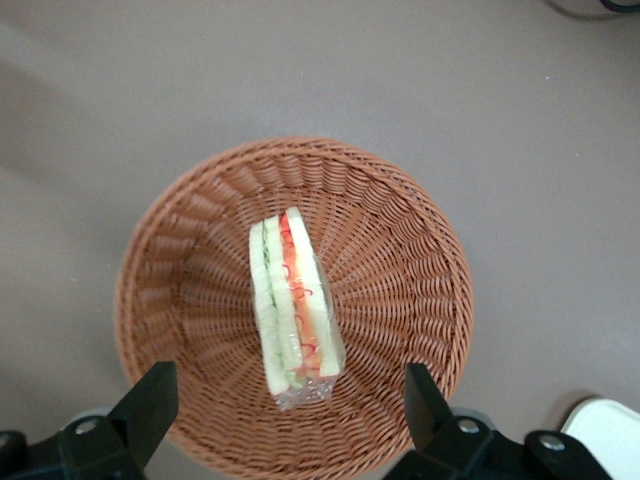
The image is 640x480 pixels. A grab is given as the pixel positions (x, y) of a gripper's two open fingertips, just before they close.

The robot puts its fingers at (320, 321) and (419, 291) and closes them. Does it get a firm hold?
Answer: No

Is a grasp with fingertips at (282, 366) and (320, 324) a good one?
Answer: No

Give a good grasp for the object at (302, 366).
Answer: [[250, 358], [348, 321]]

